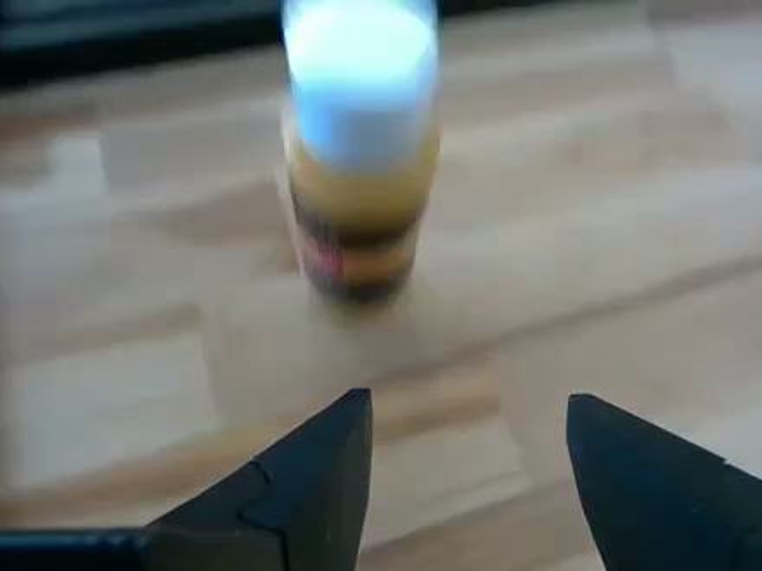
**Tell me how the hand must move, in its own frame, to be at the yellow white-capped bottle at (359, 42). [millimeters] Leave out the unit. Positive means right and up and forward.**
-21, +67, +10

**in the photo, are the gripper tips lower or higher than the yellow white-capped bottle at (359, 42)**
lower

